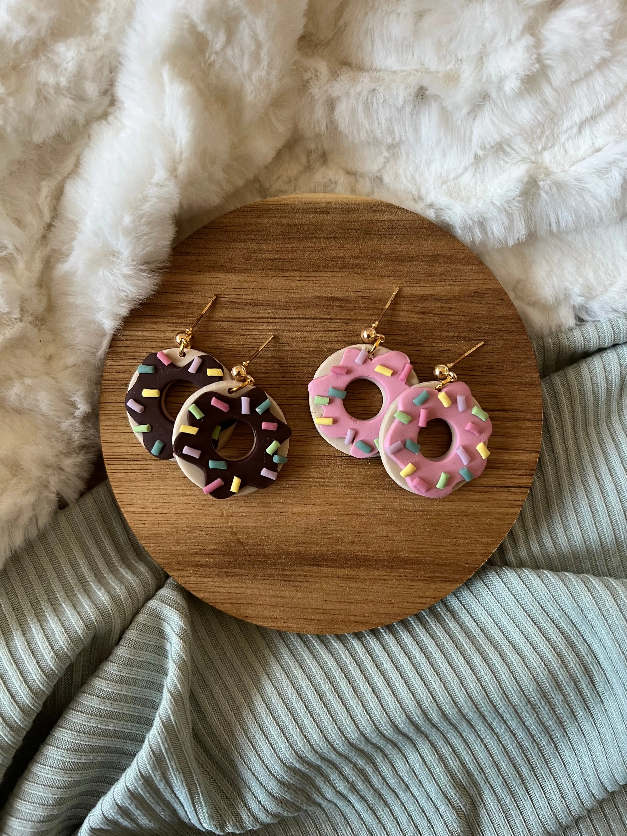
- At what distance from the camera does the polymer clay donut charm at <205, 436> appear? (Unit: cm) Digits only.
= 21.8
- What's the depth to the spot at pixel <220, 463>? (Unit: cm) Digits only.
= 21.7
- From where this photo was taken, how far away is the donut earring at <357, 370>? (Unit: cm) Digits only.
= 22.1
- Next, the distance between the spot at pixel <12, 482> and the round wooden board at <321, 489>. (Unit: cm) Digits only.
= 8.3
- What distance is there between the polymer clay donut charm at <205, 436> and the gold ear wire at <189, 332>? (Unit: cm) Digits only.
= 3.0
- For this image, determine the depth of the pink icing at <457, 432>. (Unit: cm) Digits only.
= 22.0
